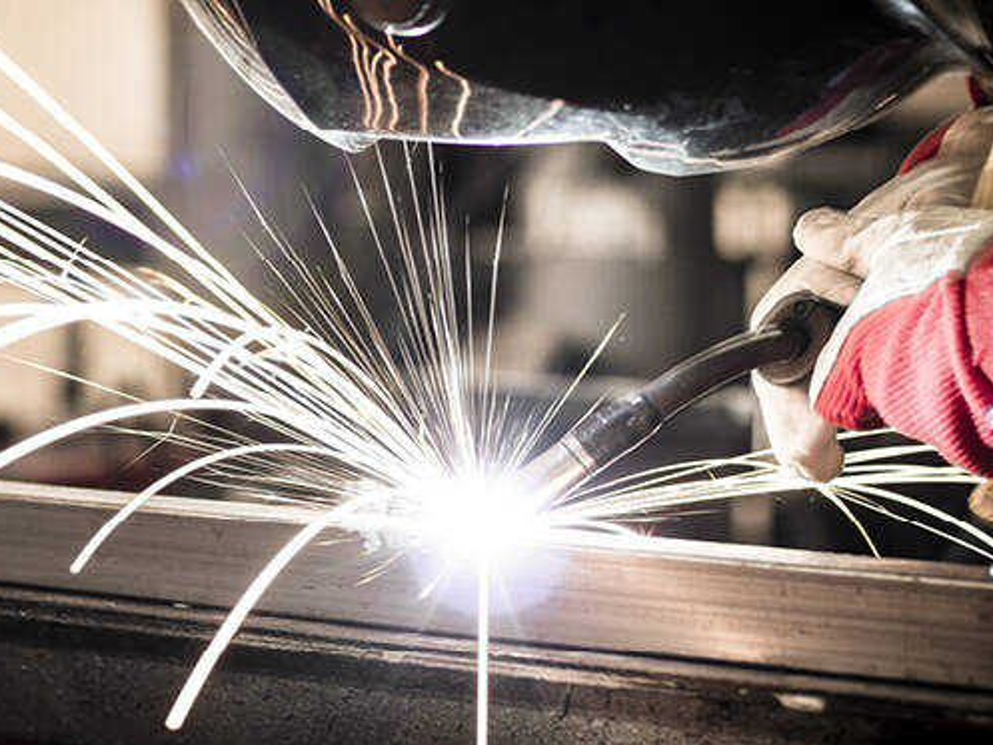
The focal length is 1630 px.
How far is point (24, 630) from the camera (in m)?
0.929
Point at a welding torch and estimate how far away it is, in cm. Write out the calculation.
Pixel: (682, 392)
Edge pixels: (530, 480), (842, 308)
Span in the image = sqrt((842 - 530)^2 + (480 - 308)^2) = 356 px
True span ≈ 17.0 cm
Distance from the camera = focal length * true span / span in the image = 1630 * 17.0 / 356 = 77.8 cm
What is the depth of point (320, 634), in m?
0.859
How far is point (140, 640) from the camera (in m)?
0.899
